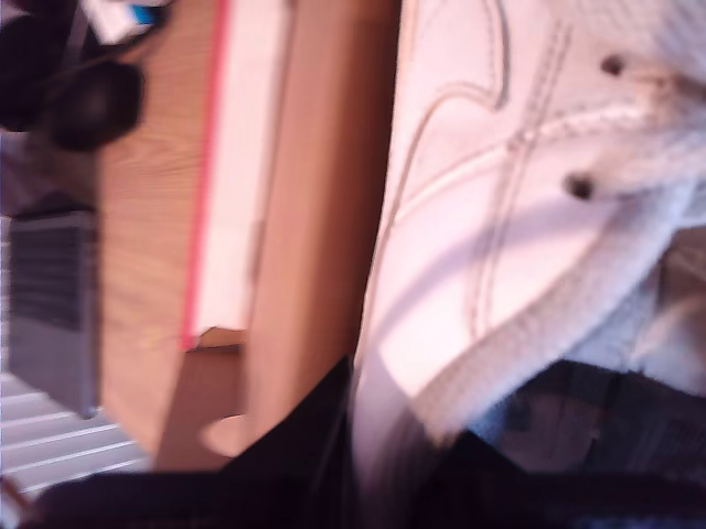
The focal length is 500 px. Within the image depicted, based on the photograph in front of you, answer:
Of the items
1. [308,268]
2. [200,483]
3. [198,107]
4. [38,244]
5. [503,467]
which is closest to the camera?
[200,483]

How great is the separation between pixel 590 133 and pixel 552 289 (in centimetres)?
2.2

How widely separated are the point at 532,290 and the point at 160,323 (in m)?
0.438

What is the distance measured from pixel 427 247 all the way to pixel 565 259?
0.83 inches

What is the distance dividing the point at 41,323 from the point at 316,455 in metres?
0.679

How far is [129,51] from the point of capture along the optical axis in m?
0.510

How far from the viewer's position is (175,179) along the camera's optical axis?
1.462 feet

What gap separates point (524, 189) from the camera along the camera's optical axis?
7.2cm

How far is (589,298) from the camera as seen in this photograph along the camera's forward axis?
0.222 feet

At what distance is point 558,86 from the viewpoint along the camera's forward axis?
72 millimetres

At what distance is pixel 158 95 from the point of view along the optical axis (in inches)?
18.58

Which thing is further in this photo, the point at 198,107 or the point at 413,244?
the point at 198,107

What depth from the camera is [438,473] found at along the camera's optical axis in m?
0.077

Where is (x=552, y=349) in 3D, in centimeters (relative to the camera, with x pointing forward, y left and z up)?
(6.9, -2.6, -1.2)

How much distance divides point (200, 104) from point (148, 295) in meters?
0.184

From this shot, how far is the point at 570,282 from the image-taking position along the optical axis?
6.8 centimetres

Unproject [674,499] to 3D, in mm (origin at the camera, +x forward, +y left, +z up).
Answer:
(54, -34, -25)

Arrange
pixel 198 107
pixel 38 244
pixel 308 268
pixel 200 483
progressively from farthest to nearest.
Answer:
pixel 38 244, pixel 198 107, pixel 308 268, pixel 200 483

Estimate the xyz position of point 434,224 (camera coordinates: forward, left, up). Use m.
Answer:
(0.081, -0.012, 0.006)

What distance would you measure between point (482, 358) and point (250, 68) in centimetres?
32.8

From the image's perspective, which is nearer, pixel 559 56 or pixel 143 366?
pixel 559 56

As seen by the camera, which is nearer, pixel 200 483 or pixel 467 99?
pixel 200 483

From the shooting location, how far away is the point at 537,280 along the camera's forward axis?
0.227ft
